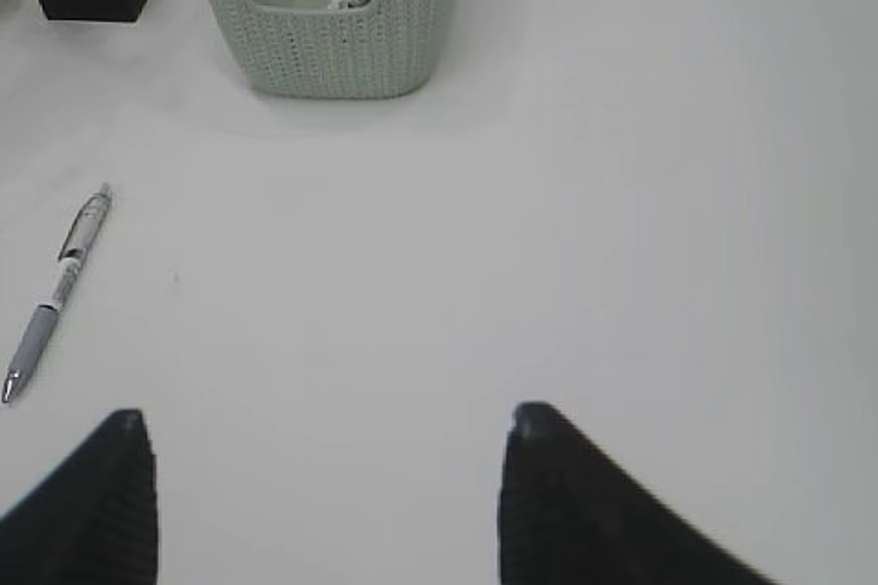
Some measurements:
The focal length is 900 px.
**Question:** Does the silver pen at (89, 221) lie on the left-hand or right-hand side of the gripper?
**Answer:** left

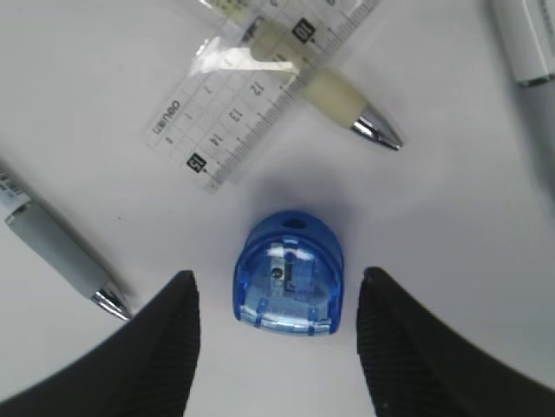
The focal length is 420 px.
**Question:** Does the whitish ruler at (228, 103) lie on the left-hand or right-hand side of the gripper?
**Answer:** left

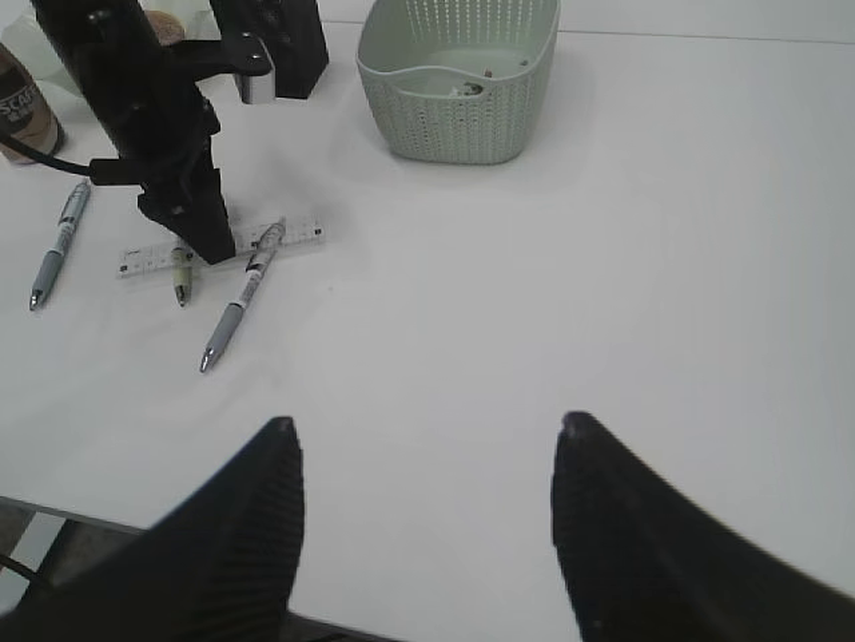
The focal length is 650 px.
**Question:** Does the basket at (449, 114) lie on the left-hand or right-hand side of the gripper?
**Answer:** right

